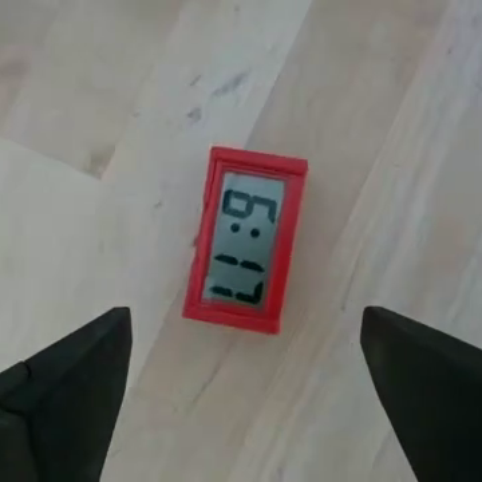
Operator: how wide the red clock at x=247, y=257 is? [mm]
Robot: Maybe 31 mm.
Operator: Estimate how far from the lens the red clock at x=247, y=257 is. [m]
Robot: 0.146 m, roughly.
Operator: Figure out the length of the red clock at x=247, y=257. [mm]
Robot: 59 mm end to end.
